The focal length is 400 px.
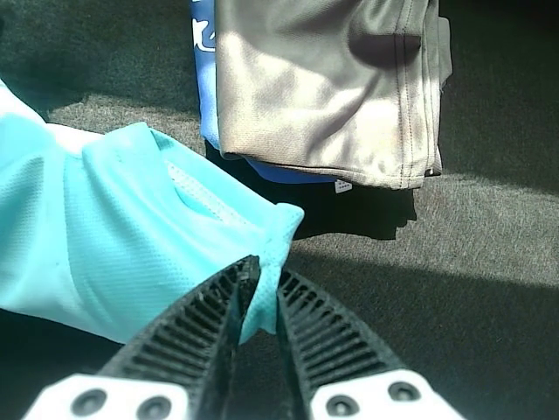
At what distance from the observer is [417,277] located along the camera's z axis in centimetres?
34.6

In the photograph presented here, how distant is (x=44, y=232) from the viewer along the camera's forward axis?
0.539ft

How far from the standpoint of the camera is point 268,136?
9.46 inches

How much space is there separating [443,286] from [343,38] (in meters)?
0.227

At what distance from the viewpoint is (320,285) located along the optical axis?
314 millimetres

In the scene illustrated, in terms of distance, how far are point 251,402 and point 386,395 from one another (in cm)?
22.6

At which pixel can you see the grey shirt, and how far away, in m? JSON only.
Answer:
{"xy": [333, 87], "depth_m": 0.280}

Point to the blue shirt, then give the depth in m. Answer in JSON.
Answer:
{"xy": [205, 79], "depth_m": 0.259}

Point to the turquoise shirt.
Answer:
[131, 244]

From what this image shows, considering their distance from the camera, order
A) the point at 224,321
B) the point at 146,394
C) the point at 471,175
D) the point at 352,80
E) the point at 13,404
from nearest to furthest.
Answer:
the point at 146,394, the point at 224,321, the point at 13,404, the point at 352,80, the point at 471,175

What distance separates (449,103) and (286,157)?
23.6 centimetres

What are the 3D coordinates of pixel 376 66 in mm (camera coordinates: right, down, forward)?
(74, -102, 295)

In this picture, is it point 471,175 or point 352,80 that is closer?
point 352,80

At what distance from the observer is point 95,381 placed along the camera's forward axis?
0.076 metres

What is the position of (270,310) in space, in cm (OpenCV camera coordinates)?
(-0.2, 3.3, 12.4)

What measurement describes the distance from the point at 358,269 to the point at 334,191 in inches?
2.69

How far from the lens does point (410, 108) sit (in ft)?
0.957

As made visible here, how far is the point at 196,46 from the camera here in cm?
26.8

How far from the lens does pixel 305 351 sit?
93 mm

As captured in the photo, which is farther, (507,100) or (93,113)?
(507,100)
